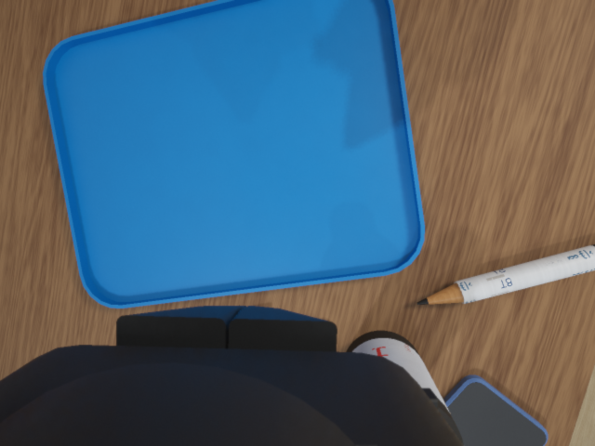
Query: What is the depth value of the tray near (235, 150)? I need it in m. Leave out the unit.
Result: 0.268
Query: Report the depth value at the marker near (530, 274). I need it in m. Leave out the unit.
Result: 0.240
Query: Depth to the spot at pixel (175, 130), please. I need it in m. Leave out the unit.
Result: 0.272
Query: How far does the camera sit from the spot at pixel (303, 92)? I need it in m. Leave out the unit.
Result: 0.259
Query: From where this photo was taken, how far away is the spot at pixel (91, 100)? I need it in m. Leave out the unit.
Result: 0.277
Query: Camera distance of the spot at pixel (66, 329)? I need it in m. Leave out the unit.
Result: 0.297
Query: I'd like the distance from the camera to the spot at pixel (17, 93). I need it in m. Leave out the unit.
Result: 0.287
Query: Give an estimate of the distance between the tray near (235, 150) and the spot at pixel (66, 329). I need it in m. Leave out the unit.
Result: 0.209
